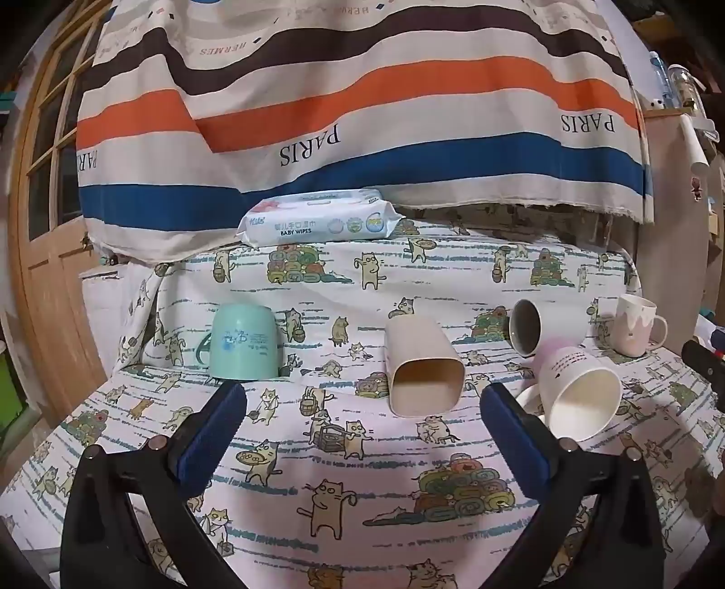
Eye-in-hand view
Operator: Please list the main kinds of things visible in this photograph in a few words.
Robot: Cups, wipes packet, printed cloth, striped curtain, wooden door, gripper
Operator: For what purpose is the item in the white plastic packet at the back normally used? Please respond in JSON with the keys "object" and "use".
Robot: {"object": "baby wipes", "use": "cleaning a baby's skin"}
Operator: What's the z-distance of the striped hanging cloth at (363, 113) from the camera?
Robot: Around 35.5 cm
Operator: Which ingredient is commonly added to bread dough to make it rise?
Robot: Yeast
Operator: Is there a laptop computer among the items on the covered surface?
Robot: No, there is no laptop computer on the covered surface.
